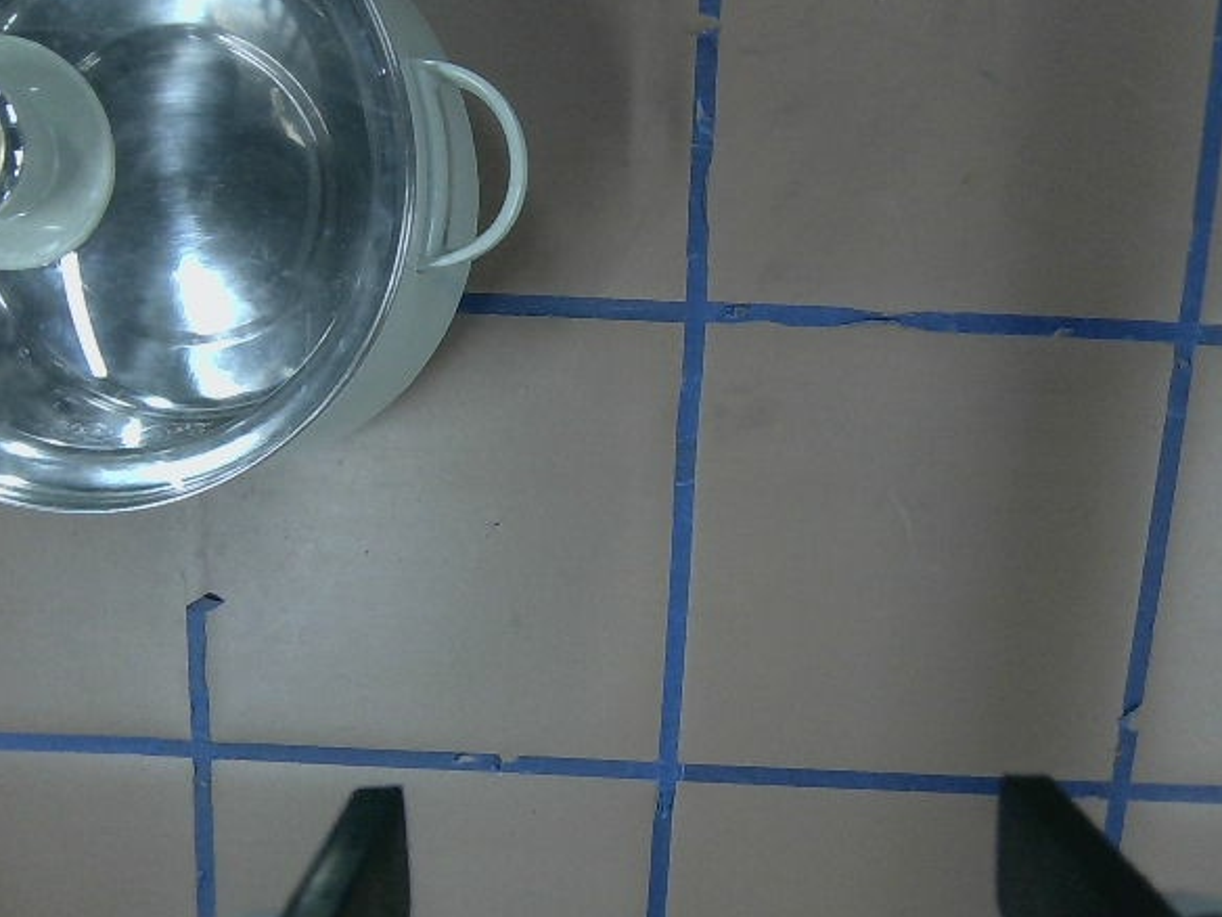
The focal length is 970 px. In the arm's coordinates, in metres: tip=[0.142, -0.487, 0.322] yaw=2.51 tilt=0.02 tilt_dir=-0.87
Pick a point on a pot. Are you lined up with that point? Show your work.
Pot: at (216, 241)
Where the gripper would land: (660, 499)
Offset right in the picture: about -0.181 m
Offset up in the picture: about 0.122 m
Picture right, in the arm's axes = (cos(yaw), sin(yaw)) = (cos(2.51), sin(2.51)) = (-0.807, 0.590)
Picture up, in the arm's axes = (-sin(yaw), cos(yaw)) = (-0.590, -0.807)
Move = offset right * picture right + offset up * picture up = -0.181 * (-0.807, 0.590) + 0.122 * (-0.590, -0.807) = (0.074, -0.205) m
Goal = tip + move = (0.142, -0.487) + (0.074, -0.205) = (0.216, -0.692) m
Length of the move = sqrt(0.074^2 + (-0.205)^2) = 0.218 m
Lined up (within 0.02 m)? 0.218 >= 0.02, so no
